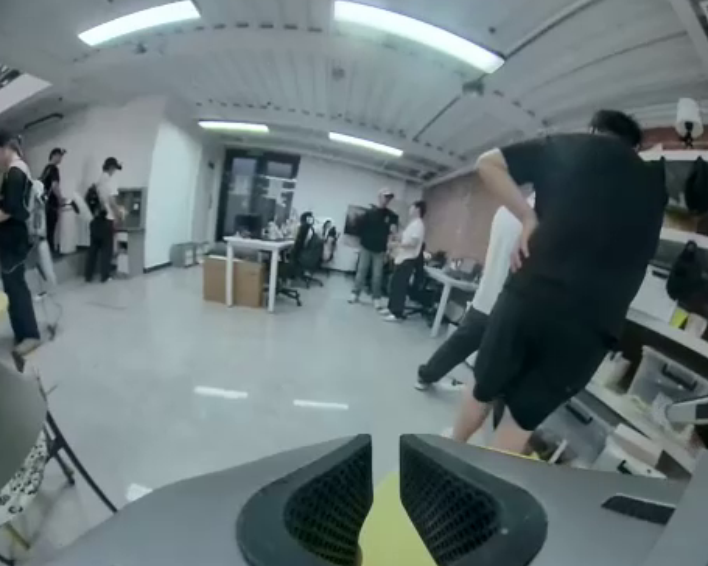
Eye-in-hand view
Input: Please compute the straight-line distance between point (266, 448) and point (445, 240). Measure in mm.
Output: 4020 mm
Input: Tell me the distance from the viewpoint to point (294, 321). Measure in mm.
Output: 2452 mm
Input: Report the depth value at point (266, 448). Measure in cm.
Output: 92.5 cm
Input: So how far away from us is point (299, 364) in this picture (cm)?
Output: 168.4 cm
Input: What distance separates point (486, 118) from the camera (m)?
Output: 2.468 m
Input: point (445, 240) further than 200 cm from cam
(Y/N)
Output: Y
